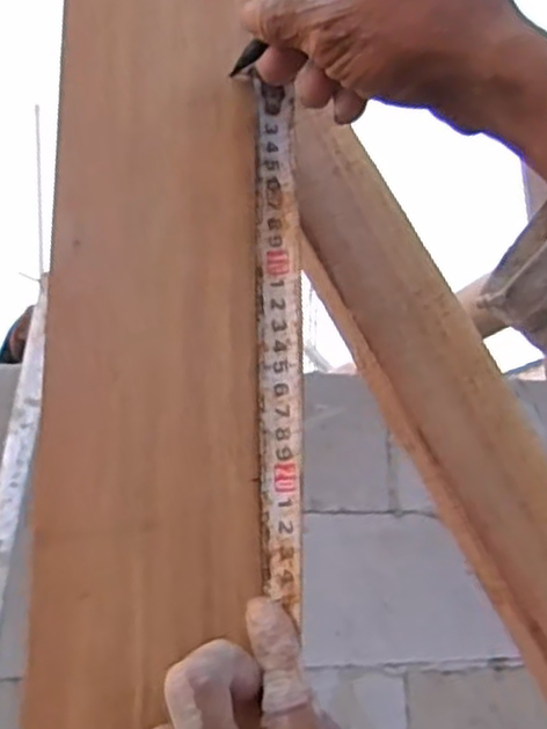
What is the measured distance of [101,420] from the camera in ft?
1.151

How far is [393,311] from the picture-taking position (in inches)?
17.42

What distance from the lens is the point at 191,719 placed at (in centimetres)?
28.9

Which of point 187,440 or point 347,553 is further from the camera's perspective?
point 347,553

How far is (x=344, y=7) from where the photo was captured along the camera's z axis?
1.048ft

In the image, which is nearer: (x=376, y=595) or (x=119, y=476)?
(x=119, y=476)

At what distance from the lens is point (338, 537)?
1209 mm

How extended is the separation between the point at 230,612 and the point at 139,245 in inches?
6.54

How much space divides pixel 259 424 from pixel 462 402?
126 mm

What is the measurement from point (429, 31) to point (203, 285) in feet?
0.484

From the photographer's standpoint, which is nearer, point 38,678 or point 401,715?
point 38,678

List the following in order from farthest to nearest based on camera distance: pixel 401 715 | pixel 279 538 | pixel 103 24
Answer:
pixel 401 715
pixel 103 24
pixel 279 538

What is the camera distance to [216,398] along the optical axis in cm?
36.5

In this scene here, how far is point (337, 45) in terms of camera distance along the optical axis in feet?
1.058

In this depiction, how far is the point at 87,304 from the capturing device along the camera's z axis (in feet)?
1.188

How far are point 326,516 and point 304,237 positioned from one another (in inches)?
31.87

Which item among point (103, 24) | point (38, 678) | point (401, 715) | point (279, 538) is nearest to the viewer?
point (38, 678)

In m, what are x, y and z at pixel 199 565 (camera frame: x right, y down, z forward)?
(-0.032, 0.083, 0.349)

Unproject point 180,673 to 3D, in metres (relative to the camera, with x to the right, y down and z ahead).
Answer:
(-0.034, 0.108, 0.297)

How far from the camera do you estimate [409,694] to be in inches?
47.03

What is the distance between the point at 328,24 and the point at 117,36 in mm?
128

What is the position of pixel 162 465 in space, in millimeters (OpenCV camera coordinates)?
(-48, 43, 353)

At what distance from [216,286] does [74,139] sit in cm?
9.8
